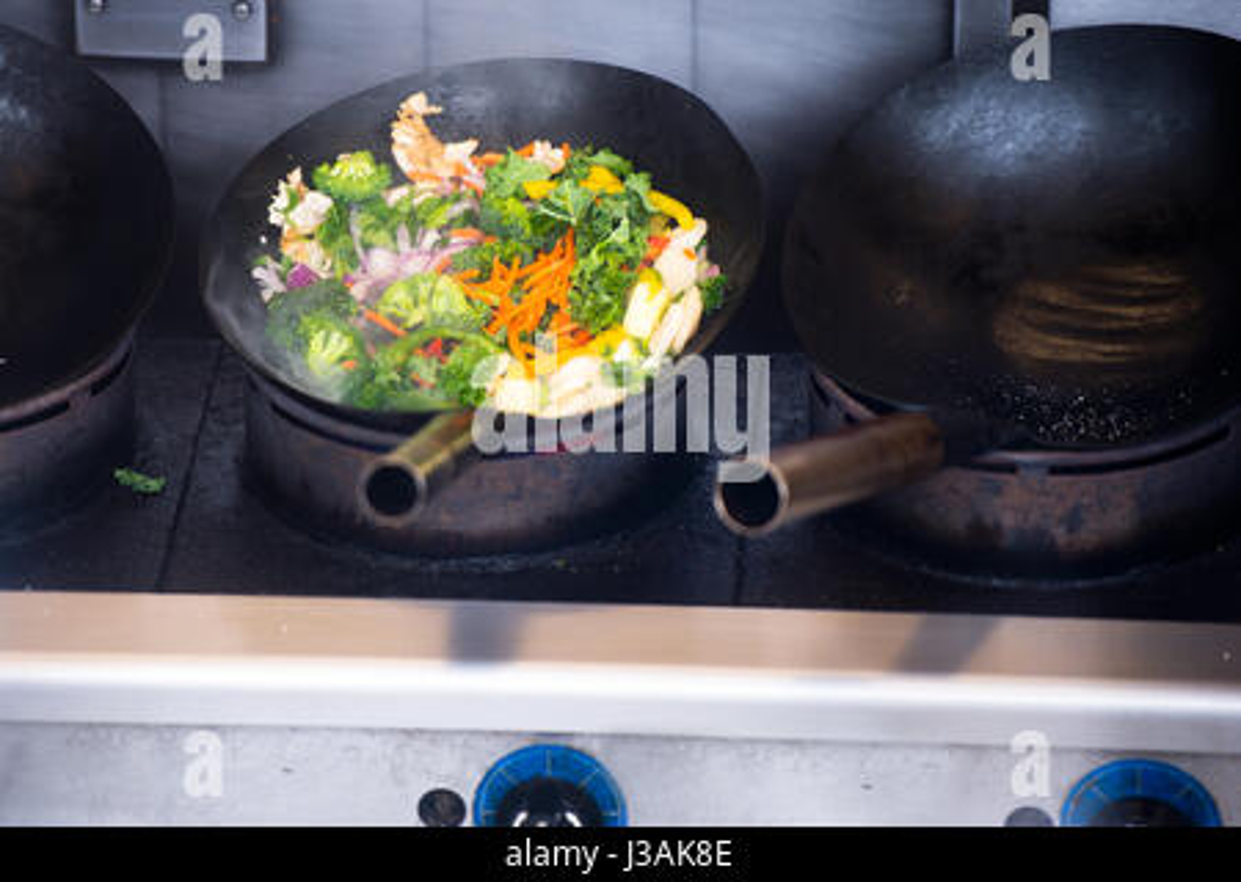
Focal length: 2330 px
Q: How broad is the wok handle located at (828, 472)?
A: 0.04 m.
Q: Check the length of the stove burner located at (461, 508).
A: 0.27 m.
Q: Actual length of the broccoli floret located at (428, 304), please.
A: 0.06 m.
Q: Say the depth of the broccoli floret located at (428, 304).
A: 1.47 m.
